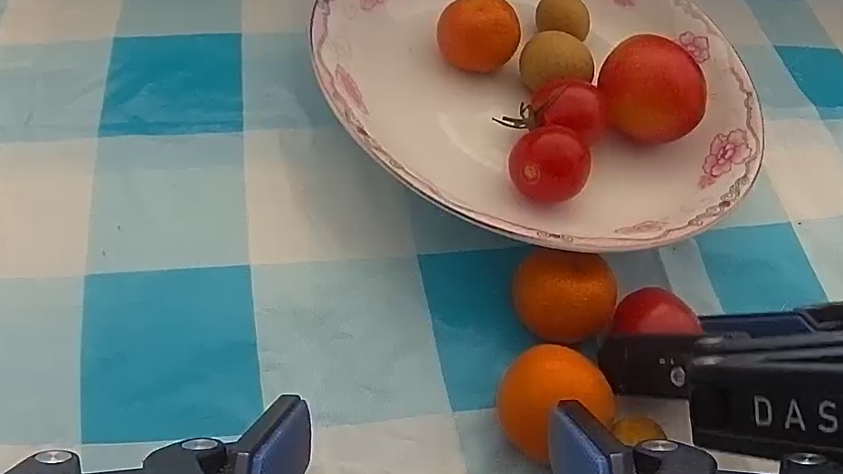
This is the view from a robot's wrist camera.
(1) If a hook dragged the large red fruit at (649, 80) horizontally until it lined up with the picture's centre, would it move right or left?
Solution: left
(2) If arms enter from the left and right edges of the photo and the nearer arm always does the grasp, should the right arm take the red tomato at (549, 166)?
Solution: yes
